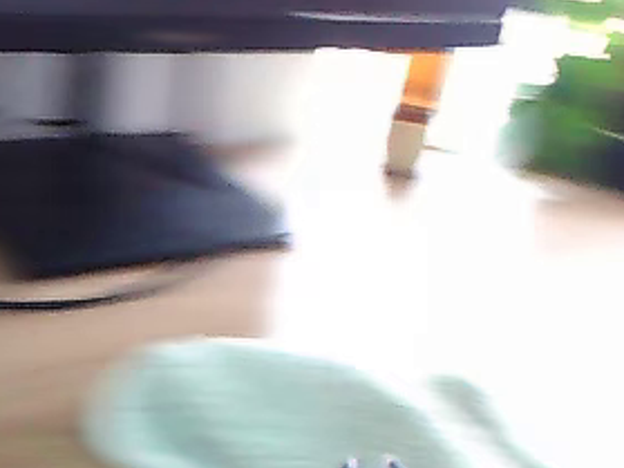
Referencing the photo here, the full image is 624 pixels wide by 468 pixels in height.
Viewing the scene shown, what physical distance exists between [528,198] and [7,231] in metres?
0.379

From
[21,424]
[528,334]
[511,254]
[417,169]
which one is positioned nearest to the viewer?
[21,424]

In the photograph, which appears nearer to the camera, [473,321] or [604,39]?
[473,321]

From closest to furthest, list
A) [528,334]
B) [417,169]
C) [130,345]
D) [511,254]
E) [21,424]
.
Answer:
1. [21,424]
2. [130,345]
3. [528,334]
4. [511,254]
5. [417,169]

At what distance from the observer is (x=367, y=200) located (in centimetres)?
67.8

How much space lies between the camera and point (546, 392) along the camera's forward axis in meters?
0.479

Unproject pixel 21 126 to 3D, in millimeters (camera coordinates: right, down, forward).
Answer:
(-186, -68, 656)

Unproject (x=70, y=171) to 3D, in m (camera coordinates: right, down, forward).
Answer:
(-0.146, -0.038, 0.620)

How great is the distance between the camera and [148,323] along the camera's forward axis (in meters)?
0.480

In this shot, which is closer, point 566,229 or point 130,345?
point 130,345

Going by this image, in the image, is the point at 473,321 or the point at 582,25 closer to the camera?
the point at 473,321

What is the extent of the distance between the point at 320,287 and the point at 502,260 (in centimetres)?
13.7

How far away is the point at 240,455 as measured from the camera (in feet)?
1.296

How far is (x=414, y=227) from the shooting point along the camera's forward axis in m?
0.648

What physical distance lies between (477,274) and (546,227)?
0.388 ft

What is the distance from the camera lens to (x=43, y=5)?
502 millimetres

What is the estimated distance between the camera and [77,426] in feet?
1.301

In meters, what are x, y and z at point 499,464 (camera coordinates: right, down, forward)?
(0.077, 0.095, 0.411)

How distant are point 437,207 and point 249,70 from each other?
0.565ft

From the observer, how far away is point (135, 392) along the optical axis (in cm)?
42.2

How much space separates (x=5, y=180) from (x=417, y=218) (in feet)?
0.842

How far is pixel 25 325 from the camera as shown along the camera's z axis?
0.460 metres

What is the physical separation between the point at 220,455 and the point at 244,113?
399mm
